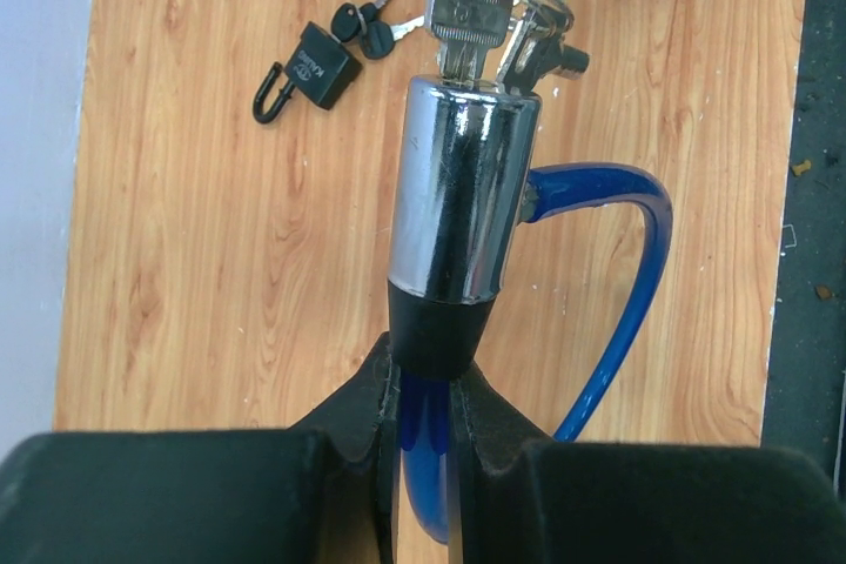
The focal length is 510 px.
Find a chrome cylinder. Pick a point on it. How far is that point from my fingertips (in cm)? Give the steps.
Where the fingertips would meet: pixel (427, 350), depth ~ 14.9 cm
Chrome cylinder: pixel (470, 122), depth ~ 8.2 cm
Ahead = object depth - fingertip depth = 8.2 - 14.9 = -6.7 cm
Right of the fingertips ~ 0.7 cm
Down from the fingertips ~ -4.5 cm
Total distance = sqrt(ahead**2 + right**2 + down**2) = sqrt((-6.7)**2 + 0.7**2 + (-4.5)**2) = 8.1 cm
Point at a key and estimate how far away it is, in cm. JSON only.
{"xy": [384, 34], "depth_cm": 40.1}
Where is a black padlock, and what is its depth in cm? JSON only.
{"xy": [322, 69], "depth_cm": 40.6}
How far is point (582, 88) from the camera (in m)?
0.338
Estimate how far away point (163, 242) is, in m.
0.522
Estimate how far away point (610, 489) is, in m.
0.032
